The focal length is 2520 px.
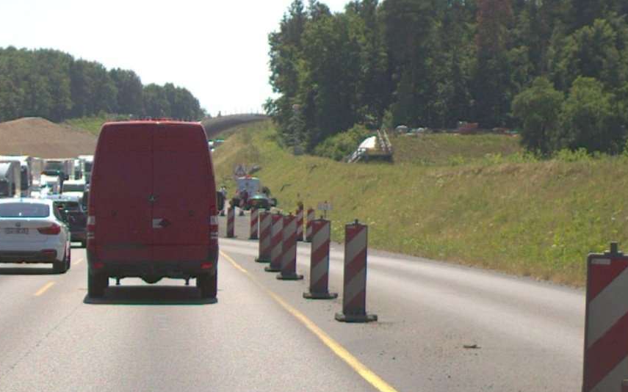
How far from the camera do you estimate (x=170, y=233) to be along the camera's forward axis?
3612 cm

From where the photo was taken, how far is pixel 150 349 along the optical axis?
24914 millimetres

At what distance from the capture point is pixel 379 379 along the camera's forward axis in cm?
2115

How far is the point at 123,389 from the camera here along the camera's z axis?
19836 millimetres

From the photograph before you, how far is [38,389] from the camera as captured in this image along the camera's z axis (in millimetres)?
19651

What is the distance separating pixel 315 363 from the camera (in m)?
23.3

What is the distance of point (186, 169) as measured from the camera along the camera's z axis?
119 feet

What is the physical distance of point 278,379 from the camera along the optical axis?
21.3 metres

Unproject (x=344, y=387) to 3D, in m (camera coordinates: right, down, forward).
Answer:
(0.25, 1.54, 20.29)

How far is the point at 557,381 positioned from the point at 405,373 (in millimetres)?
1482

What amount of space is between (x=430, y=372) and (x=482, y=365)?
1233 mm

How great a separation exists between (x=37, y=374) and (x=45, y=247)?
27.1 m

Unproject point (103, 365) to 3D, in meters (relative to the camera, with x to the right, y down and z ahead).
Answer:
(-1.89, 1.52, 22.58)

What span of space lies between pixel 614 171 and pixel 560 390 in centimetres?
5981

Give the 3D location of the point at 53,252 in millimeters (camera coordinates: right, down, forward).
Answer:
(-5037, 1069, 48415)

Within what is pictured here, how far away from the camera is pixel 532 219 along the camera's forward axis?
7995 centimetres
